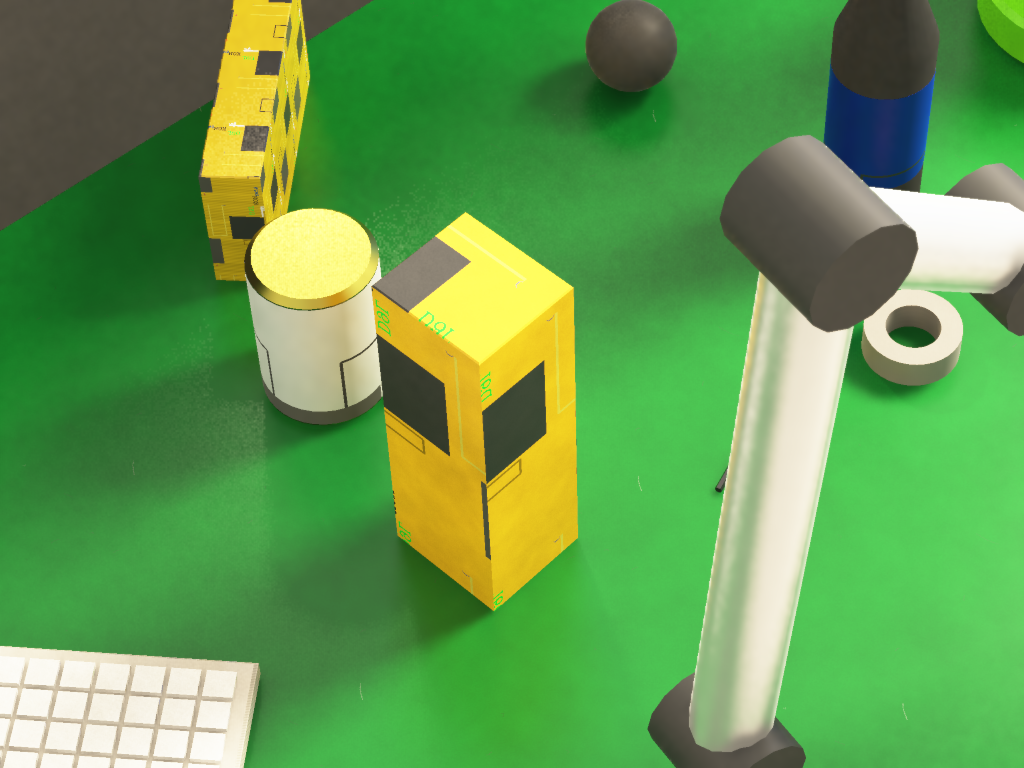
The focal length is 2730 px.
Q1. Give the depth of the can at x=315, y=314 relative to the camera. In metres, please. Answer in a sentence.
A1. That's 1.48 m.

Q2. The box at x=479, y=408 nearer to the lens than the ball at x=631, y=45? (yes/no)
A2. yes

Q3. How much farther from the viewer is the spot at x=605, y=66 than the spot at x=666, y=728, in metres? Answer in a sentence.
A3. The gap is 0.39 m.

